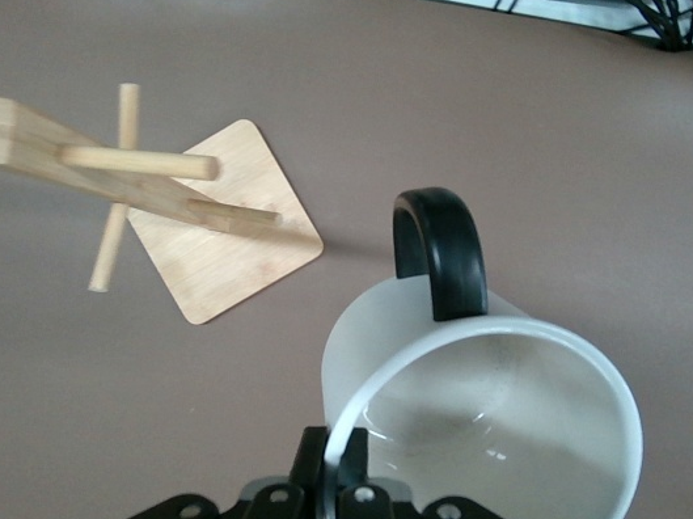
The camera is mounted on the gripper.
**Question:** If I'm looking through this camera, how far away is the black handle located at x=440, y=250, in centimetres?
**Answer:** The black handle located at x=440, y=250 appears at a camera distance of 14.0 cm.

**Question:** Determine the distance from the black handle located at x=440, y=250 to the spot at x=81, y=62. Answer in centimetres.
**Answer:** A straight line from the black handle located at x=440, y=250 to the spot at x=81, y=62 would be 54.6 cm long.

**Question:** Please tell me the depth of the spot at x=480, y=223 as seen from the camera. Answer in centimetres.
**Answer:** From the viewpoint of this photo, the spot at x=480, y=223 is 52.7 cm away.

